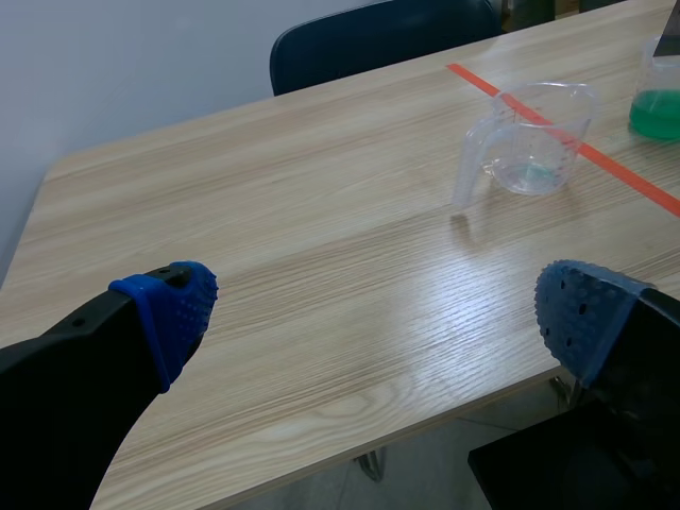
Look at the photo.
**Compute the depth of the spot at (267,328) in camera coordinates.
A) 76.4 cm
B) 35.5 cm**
B

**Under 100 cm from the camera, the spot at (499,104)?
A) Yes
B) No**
A

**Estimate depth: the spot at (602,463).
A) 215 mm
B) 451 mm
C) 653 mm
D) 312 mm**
B

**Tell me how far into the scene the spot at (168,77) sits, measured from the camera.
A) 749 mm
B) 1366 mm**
A

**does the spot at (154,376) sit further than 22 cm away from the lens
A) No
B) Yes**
A

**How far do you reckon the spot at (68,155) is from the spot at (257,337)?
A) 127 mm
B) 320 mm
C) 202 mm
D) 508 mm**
D

